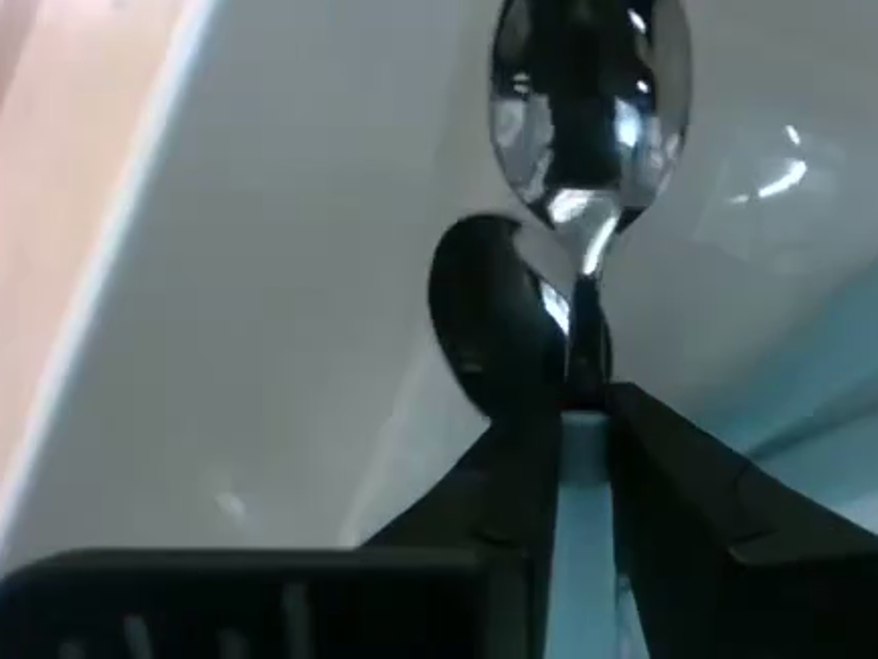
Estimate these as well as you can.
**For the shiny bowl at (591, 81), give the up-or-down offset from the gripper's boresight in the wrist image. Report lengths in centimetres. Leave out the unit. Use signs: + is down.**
-5.3

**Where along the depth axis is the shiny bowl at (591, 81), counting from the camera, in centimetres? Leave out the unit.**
9.7

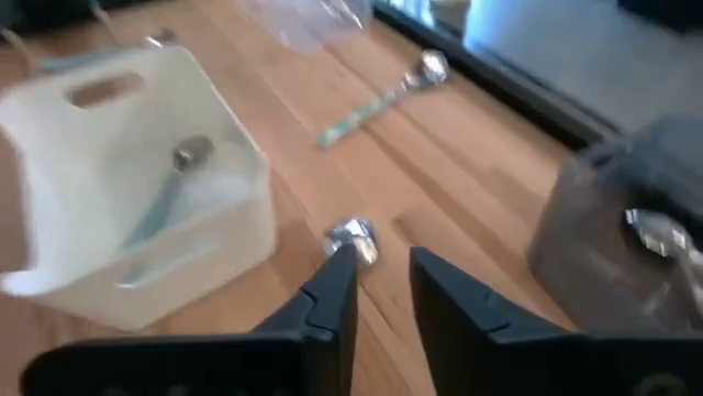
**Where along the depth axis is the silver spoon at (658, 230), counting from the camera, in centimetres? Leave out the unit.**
25.5

